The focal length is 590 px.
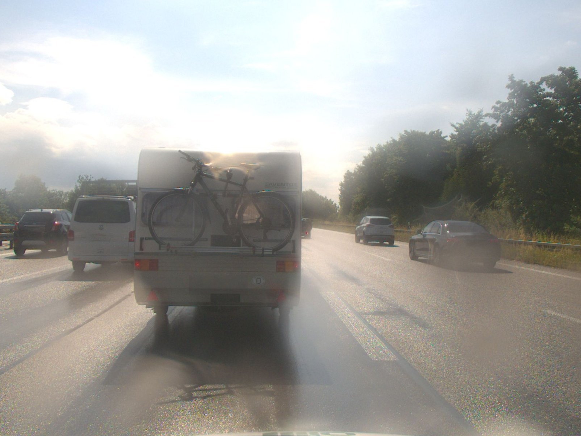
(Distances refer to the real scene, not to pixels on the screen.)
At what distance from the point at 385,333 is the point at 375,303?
2.65 metres

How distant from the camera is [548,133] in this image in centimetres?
3208

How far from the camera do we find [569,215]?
2720cm

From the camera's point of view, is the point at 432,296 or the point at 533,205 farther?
the point at 533,205

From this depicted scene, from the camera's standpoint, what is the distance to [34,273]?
14988 mm

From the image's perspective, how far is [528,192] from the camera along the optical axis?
96.4 feet

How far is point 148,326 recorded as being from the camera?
7.30 metres

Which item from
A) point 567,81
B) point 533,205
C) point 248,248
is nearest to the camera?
point 248,248

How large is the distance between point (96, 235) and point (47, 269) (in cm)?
250

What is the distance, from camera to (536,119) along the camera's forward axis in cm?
3063

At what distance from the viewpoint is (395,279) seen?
14.7 meters

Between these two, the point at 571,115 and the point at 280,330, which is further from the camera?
the point at 571,115

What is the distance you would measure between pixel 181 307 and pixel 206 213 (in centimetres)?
141

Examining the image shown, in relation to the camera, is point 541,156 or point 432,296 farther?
point 541,156

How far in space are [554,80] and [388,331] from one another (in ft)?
84.9

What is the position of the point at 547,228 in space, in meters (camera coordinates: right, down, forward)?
(12.03, 0.46, 27.74)

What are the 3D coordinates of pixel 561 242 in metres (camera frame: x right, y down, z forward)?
(10.22, 0.89, 22.34)

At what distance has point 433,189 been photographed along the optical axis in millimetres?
49921

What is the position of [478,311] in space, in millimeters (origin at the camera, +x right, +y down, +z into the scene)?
(3133, 1496, 9883)

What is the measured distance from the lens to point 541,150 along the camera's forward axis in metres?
28.9

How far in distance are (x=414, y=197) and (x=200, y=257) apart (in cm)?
4604

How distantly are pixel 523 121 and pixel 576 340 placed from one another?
2484 cm

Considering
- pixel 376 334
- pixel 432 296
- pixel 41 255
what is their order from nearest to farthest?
pixel 376 334, pixel 432 296, pixel 41 255
